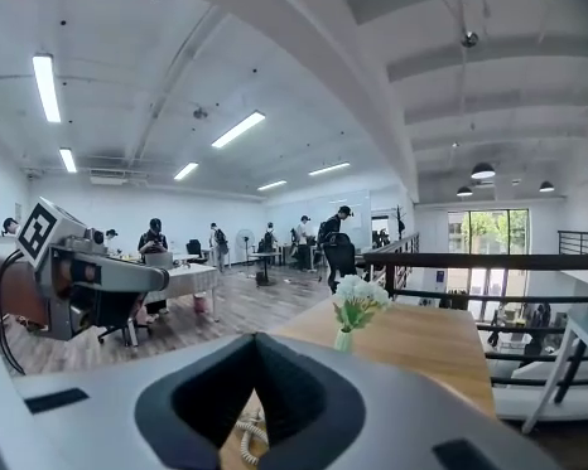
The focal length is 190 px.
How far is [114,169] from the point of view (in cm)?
326.1

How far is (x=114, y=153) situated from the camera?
3.072 m

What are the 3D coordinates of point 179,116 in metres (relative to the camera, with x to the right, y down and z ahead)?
(-2.110, -2.361, 2.932)

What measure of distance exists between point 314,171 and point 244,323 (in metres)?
4.449

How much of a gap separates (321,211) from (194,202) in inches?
159.36

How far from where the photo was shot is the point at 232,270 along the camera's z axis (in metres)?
5.987

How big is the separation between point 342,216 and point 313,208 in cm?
257.1

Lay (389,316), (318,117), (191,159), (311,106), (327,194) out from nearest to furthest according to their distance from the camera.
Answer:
(389,316), (311,106), (318,117), (191,159), (327,194)

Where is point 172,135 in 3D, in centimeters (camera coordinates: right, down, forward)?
(-262.8, -229.8, 343.7)

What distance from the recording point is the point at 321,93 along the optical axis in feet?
10.392

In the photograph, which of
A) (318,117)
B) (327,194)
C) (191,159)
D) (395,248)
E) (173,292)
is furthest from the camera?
(327,194)

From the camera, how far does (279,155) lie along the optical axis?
5671 millimetres

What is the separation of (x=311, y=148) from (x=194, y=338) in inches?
225.96

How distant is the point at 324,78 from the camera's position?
1.070 m

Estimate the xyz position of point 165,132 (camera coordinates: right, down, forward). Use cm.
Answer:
(-269.3, -230.1, 328.3)

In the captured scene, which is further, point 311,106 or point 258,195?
point 258,195

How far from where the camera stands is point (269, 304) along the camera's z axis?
10.059 feet

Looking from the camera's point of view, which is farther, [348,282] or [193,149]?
[193,149]

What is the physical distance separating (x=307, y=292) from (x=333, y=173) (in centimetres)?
402.6

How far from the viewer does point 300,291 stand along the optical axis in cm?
375.5

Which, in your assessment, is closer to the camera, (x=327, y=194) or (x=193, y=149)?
(x=193, y=149)

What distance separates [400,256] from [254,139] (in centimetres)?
451.2

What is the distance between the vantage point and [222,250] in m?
5.802
